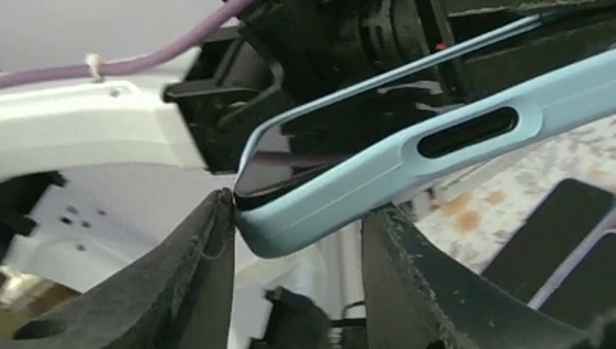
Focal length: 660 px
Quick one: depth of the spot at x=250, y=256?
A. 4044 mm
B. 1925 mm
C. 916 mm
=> C. 916 mm
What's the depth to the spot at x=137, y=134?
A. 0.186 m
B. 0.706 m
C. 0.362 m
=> C. 0.362 m
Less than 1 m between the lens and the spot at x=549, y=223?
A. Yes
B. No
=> A. Yes
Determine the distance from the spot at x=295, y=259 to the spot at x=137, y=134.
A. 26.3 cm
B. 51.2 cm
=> B. 51.2 cm
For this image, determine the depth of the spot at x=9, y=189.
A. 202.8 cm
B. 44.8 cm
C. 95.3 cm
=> B. 44.8 cm
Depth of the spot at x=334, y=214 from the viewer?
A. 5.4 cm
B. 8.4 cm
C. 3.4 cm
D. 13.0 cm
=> D. 13.0 cm
